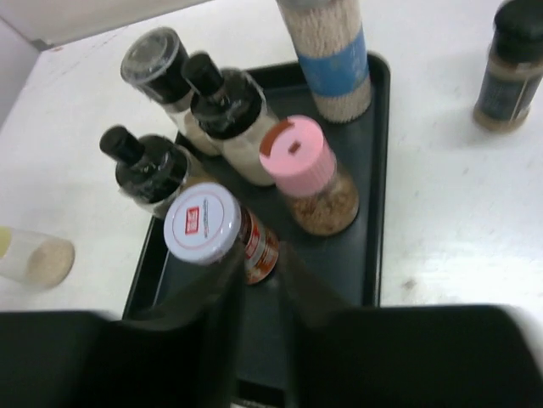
how far do the fingers have to go forward to get to the pink-capped jar at pixel (317, 187)
Measure in meters. Tell me briefly. 0.082 metres ahead.
How far do the fingertips need to slide left or right to match up with the white printed lid at pixel (202, 223)? Measure in meters. Tell me briefly. It's 0.046 metres left.
Along the tool's pointing axis, how far past the tip is the black-capped bottle at pixel (229, 106)? Measure in meters. Tell me briefly. 0.145 metres ahead.
How far should the hand move laterally to line up with the black-capped bottle at pixel (229, 106)? Measure in meters. Tell me briefly. That's 0.028 metres left.
what sideways move puts the gripper in line with the pink-capped jar at pixel (317, 187)? Measure in meters. Tell me briefly. Around 0.037 metres right.
How far forward of the tool tip is the white printed lid at pixel (202, 223), along the tool axis? Measure in meters. Tell me briefly. Still 0.067 metres.
